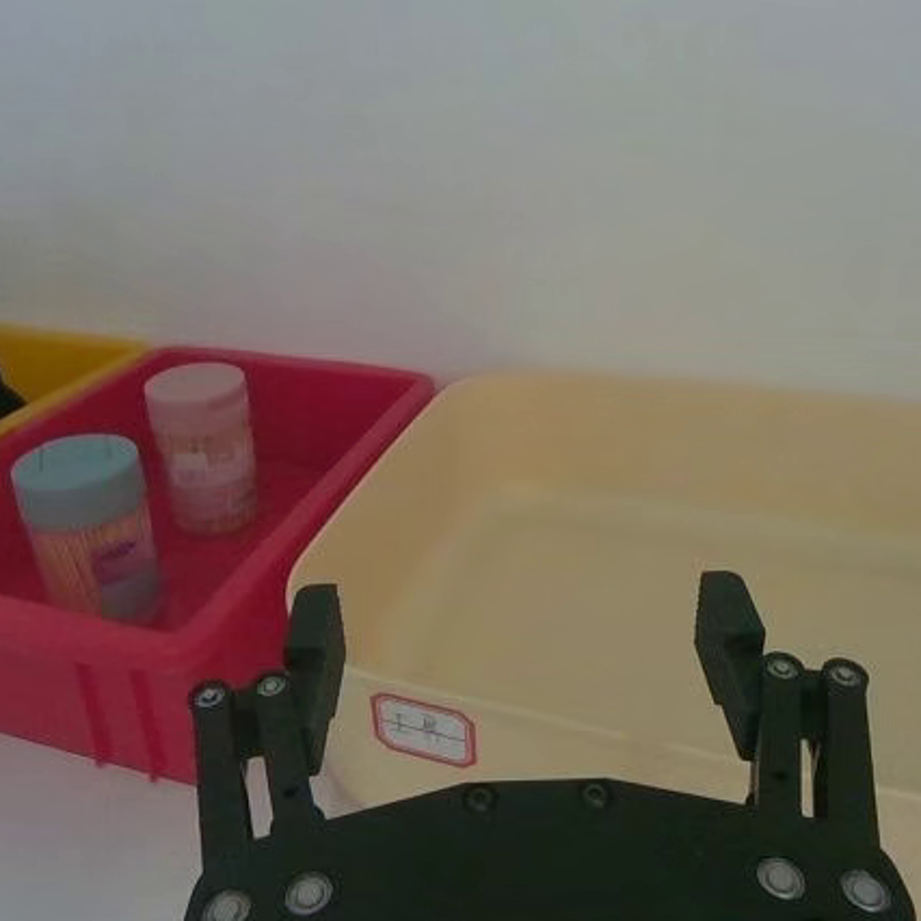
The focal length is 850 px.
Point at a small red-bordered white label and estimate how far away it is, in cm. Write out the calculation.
Location: (420, 723)
Opposite edges: (370, 717), (477, 743)
Apparent size = sqrt((477 - 370)^2 + (743 - 717)^2) = 110 px
Actual size ≈ 3.3 cm
Distance = focal length * actual size / apparent size = 850 * 3.3 / 110 = 25.5 cm
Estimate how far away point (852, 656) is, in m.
0.364
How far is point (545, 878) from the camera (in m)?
0.102
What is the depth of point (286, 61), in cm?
43.0
